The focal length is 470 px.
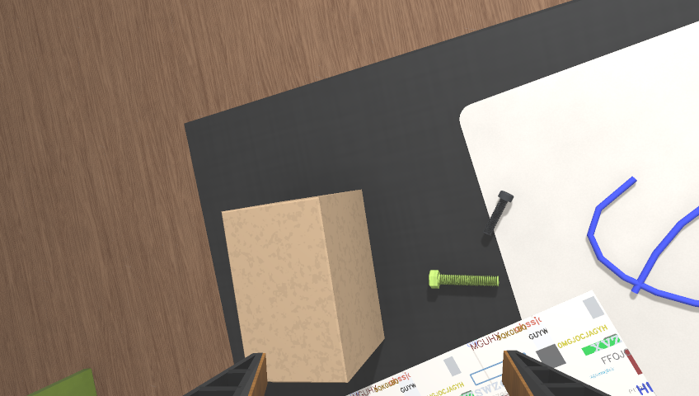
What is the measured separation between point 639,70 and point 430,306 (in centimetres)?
16.6

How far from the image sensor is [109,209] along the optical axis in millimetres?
1467

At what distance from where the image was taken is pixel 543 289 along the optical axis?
0.849 ft

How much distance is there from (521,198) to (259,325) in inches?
6.19

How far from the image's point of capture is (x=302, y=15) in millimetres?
1183

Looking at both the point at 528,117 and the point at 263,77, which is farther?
the point at 263,77

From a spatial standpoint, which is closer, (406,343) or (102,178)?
(406,343)

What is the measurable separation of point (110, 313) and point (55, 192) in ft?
1.44

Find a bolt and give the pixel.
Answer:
(460,280)

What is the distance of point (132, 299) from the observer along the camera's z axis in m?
1.46

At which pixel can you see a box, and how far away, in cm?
(306, 286), 23.9 cm

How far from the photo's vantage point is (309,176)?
305 millimetres

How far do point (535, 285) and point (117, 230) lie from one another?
4.770 ft

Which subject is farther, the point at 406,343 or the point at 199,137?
the point at 199,137

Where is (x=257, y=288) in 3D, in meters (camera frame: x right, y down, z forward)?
(-0.048, 0.048, 0.250)

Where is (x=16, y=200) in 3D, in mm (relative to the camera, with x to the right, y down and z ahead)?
(-1139, 7, 1619)

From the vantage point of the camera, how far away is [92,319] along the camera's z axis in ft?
5.02

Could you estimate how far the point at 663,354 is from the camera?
0.788 ft

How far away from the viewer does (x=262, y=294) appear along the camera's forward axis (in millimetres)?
249
